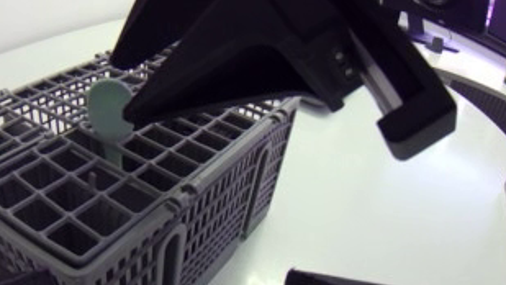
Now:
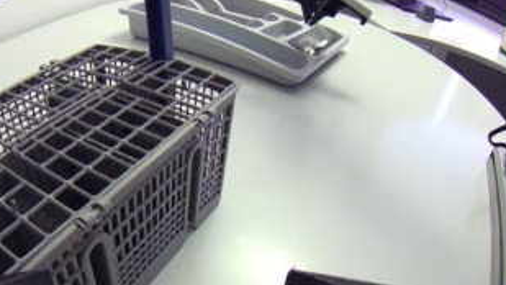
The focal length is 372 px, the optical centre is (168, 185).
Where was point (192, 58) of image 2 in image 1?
hidden
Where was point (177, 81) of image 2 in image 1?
hidden
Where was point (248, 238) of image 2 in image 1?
[297, 248]
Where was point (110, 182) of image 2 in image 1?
[198, 166]
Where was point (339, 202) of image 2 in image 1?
[378, 217]
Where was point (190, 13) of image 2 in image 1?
hidden
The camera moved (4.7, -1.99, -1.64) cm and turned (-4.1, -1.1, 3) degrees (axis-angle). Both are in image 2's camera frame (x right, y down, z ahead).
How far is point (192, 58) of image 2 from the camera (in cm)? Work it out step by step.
Same point in image 1: hidden, so can't triangulate
Depth ≈ 58.0 cm
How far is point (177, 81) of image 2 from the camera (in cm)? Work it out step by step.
Same point in image 1: hidden, so can't triangulate
Depth ≈ 26.6 cm
